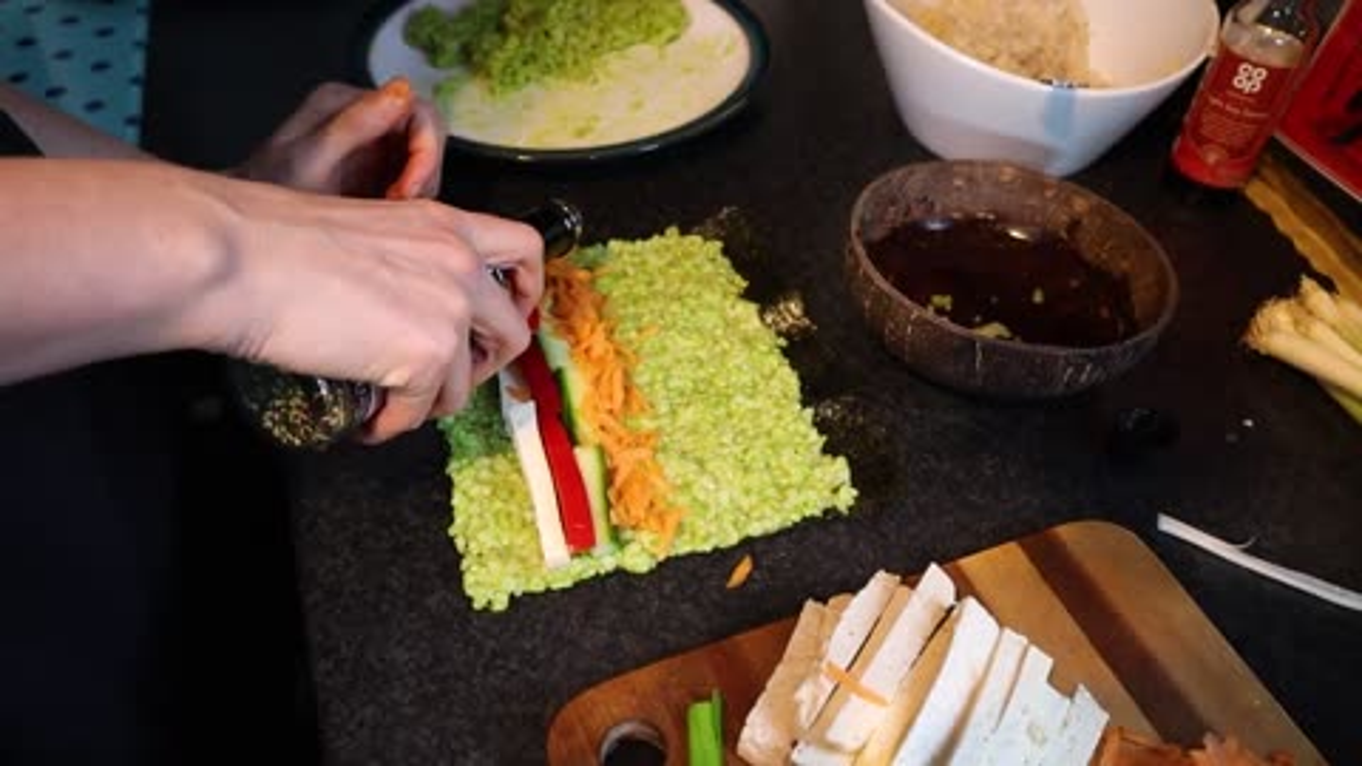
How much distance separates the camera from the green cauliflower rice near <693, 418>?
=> 809mm
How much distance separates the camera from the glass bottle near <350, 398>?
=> 692mm
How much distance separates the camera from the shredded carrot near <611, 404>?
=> 805mm
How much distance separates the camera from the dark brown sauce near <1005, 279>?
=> 853mm
